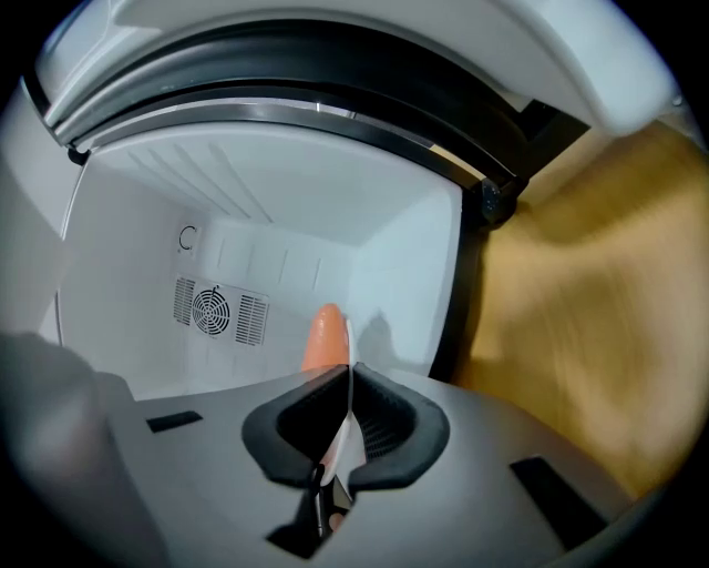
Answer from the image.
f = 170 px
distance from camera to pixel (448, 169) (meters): 0.087
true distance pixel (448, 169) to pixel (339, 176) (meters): 0.077
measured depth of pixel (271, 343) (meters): 0.279
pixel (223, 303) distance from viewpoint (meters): 0.259
